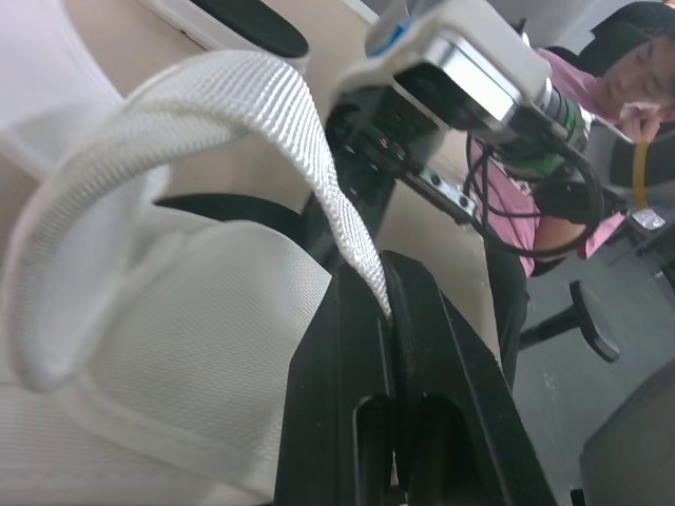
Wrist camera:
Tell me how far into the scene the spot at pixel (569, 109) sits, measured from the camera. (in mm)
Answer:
The depth is 294 mm.
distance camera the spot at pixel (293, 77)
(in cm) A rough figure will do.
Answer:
I'd say 8 cm.
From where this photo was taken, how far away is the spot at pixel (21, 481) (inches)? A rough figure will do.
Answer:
Roughly 3 in.
